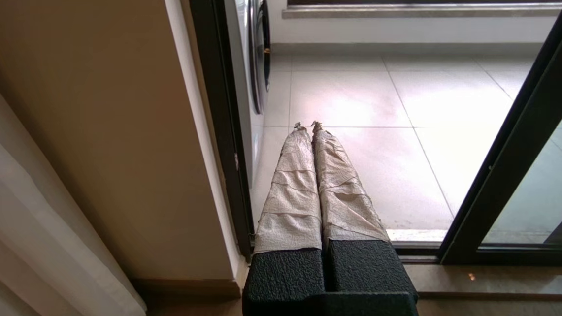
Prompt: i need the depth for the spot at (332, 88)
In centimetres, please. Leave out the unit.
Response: 166

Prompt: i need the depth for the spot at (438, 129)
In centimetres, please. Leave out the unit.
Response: 144

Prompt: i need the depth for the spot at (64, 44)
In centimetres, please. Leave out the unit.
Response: 40

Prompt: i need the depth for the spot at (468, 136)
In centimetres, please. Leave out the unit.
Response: 141

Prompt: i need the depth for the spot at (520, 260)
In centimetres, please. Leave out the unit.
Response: 92

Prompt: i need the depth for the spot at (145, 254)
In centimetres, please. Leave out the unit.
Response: 71

